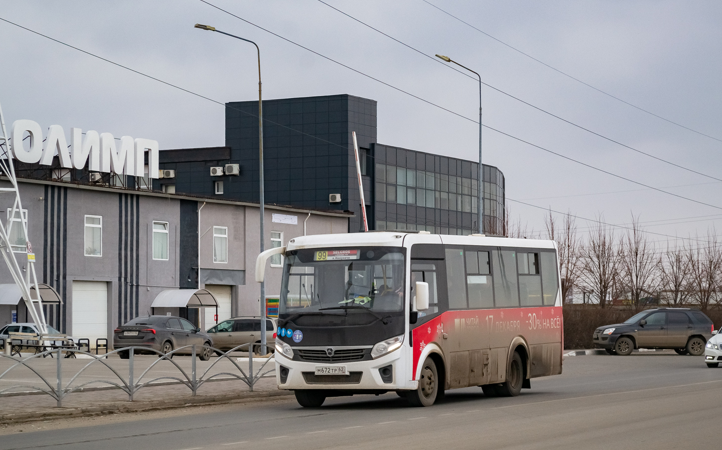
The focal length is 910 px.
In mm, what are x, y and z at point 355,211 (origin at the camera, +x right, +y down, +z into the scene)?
(-434, -1000, 69437)

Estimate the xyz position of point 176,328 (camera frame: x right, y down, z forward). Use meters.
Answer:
(-6.84, 3.85, 33.60)

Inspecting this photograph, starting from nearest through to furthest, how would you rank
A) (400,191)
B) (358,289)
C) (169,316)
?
(358,289)
(169,316)
(400,191)

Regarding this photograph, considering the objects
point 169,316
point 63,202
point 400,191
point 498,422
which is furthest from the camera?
point 400,191

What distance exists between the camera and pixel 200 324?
47.3 metres

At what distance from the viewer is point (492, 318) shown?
17.0 meters

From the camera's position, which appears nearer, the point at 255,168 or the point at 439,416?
the point at 439,416

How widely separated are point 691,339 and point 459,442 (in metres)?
27.7

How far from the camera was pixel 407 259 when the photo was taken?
15.1m

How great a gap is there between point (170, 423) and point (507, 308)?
7008 millimetres

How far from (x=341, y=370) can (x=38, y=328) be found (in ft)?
82.0

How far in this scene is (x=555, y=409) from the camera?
47.4 ft

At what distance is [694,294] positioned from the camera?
181 feet

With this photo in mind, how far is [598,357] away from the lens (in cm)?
3552

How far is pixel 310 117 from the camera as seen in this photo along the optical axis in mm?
70932

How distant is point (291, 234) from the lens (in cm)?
5227

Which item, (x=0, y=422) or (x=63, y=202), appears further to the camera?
(x=63, y=202)

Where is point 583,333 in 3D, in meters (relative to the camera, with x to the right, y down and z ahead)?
(10.12, 4.93, 41.34)

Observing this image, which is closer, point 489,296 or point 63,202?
point 489,296

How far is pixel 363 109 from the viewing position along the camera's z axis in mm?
71443

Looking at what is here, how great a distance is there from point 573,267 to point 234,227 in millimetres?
18966

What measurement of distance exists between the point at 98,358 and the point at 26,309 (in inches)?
1020

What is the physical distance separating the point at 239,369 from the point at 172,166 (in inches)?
2286
